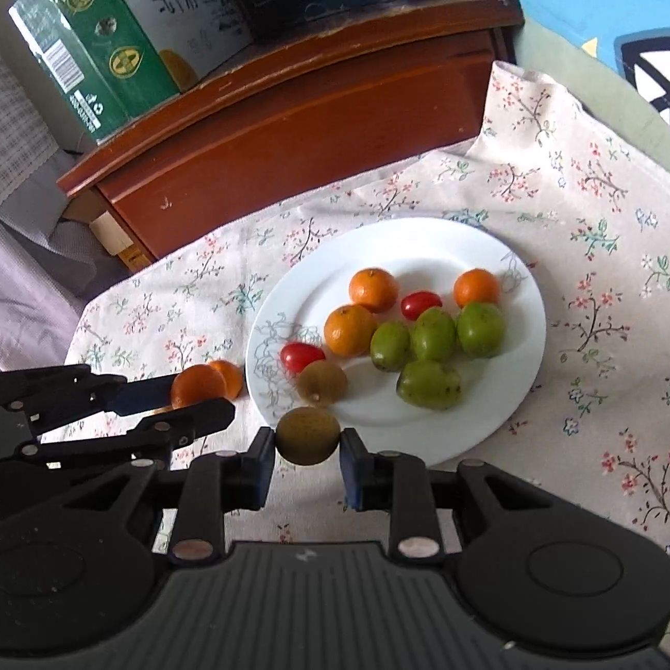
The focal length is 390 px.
[request] Given the orange @ <349, 327>, is the flowery cloth @ <618, 422> left or right of it in the image?
[reply] right
[request] Taking the flowery cloth @ <618, 422> as reference, does the white plate @ <426, 254> lie to the right or left of it in the picture?
[reply] left
[request] Please say whether the flowery cloth @ <618, 422> appears left or right of the brown kiwi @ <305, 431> in the photo.
[reply] right
[request] The flowery cloth @ <618, 422> doesn't move. Which direction in the frame, up or down, does the white plate @ <426, 254> have to travel to reach it?
[reply] down
[request] Can you tell me if the orange @ <349, 327> is too wide for a gripper that opens to 6.8 centimetres?
[reply] no
[request] To get the brown kiwi to the white plate @ <426, 254>, which way does it have to go in the frame: down or up?
[reply] up
[request] Which is true of the white plate @ <426, 254> compared with the brown kiwi: it is farther from the camera, or it is closer to the camera?
[reply] farther
[request] camera-relative depth of the flowery cloth @ <618, 422> versus the white plate @ <426, 254>: closer or farther?
[reply] closer
